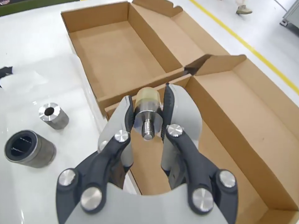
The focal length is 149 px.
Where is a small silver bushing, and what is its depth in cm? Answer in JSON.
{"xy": [52, 116], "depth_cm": 27.2}
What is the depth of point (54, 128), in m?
0.301
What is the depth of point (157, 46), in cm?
41.7
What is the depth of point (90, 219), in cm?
5.1
